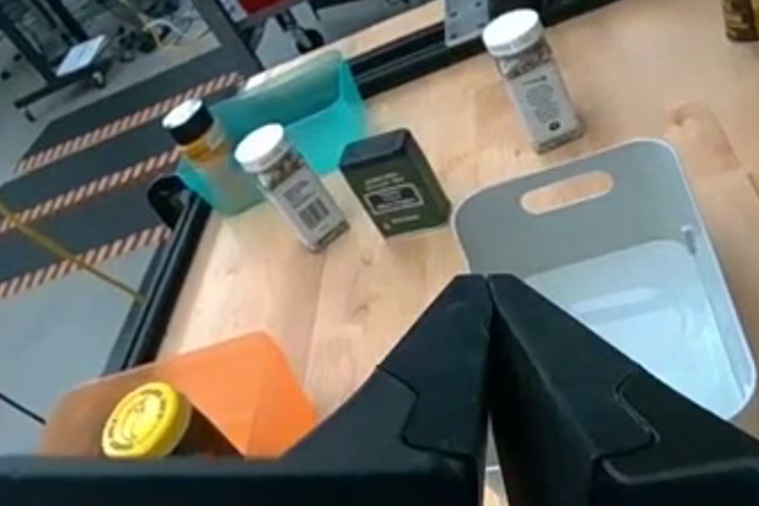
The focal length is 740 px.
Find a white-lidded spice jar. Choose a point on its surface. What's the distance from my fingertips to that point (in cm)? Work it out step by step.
Where the fingertips would meet: at (482, 318), depth ≈ 11.0 cm
White-lidded spice jar: at (516, 44), depth ≈ 54.4 cm
Ahead = object depth - fingertip depth = 54.4 - 11.0 = 43.4 cm
Right of the fingertips ≈ 6.5 cm
Down from the fingertips ≈ -12.6 cm
Total distance = sqrt(ahead^2 + right^2 + down^2) = sqrt(43.4^2 + 6.5^2 + (-12.6)^2) = 45.7 cm
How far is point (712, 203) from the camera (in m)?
0.483
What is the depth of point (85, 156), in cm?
346.2
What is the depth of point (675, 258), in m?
0.460
